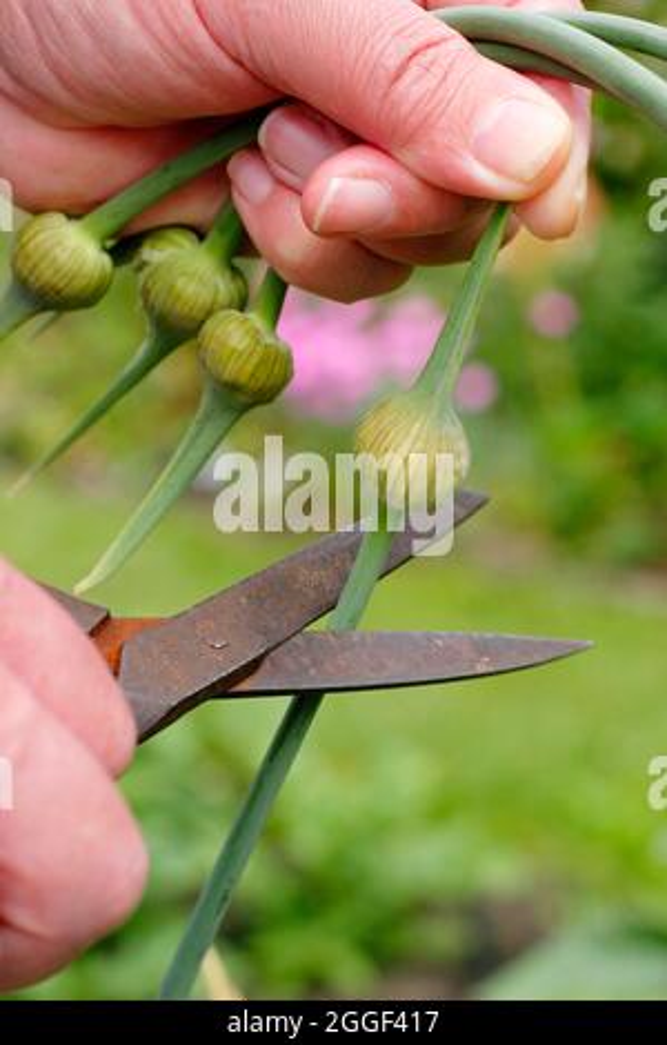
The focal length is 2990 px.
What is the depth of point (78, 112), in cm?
66.3
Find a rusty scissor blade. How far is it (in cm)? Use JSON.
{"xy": [245, 625], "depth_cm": 54.7}
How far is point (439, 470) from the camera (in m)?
0.519
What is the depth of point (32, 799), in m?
0.449
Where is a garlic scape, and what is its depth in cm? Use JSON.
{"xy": [221, 407], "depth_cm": 56.4}
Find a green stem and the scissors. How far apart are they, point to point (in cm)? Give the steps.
Green stem: pixel (267, 783), depth ≈ 52.3 cm
Scissors: pixel (283, 648), depth ≈ 54.5 cm
Difference across the image ≈ 2.3 cm
Depth difference = 54.5 - 52.3 = 2.2 cm
Straight-line distance = √(difference across the image² + depth difference²) = √(2.3² + 2.2²) = 3.2 cm
